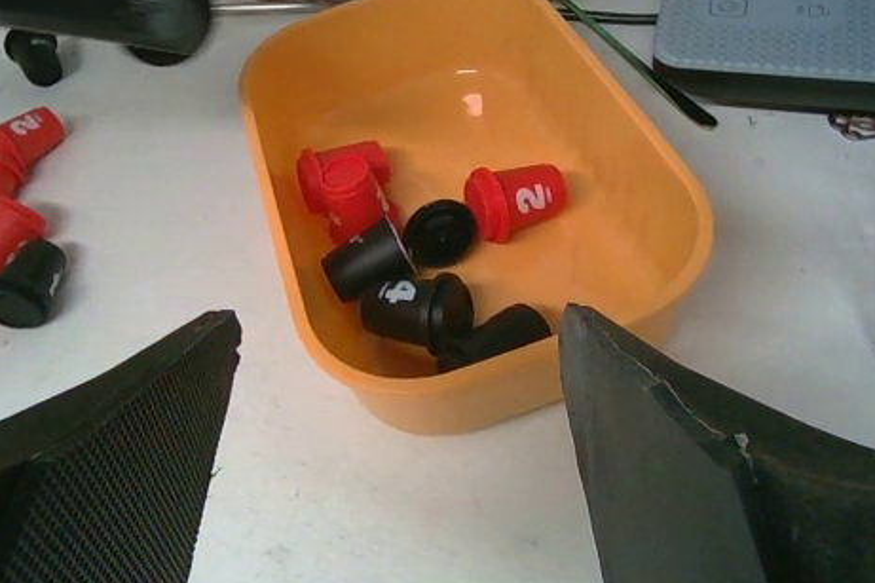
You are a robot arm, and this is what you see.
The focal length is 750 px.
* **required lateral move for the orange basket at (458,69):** Right.
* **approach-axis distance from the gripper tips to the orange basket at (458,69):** 28 centimetres.
